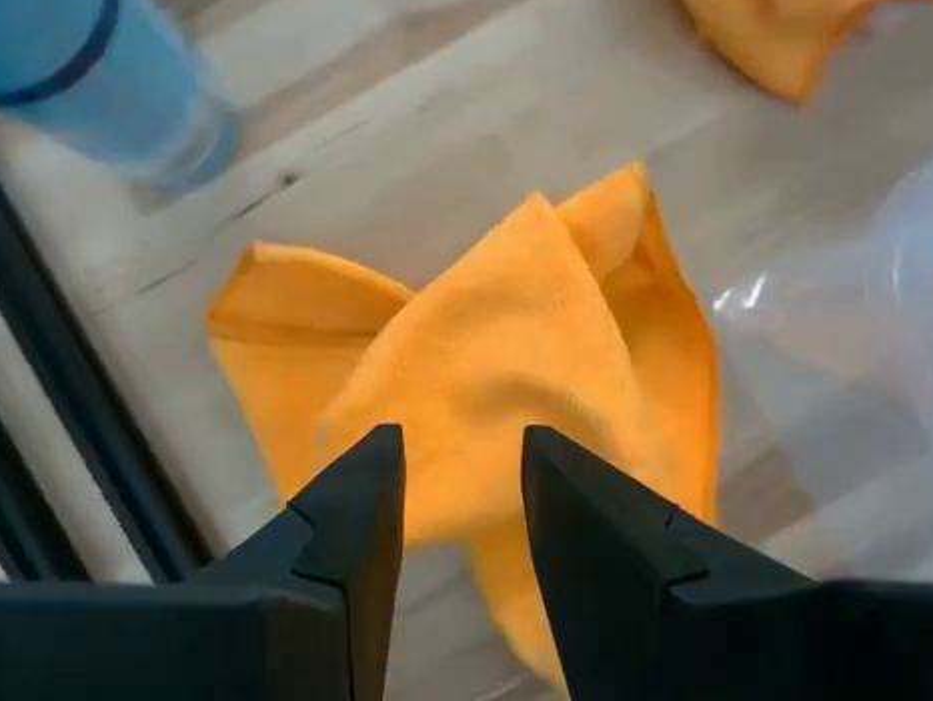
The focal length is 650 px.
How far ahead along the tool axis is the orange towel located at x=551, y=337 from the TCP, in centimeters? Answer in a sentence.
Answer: Measured along the approach axis, the fingertips are short of the orange towel located at x=551, y=337 by 12.0 cm.
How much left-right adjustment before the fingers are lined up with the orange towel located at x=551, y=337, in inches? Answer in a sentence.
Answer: I need to move sideways to line up with the orange towel located at x=551, y=337, and the move is 1.5 in right.
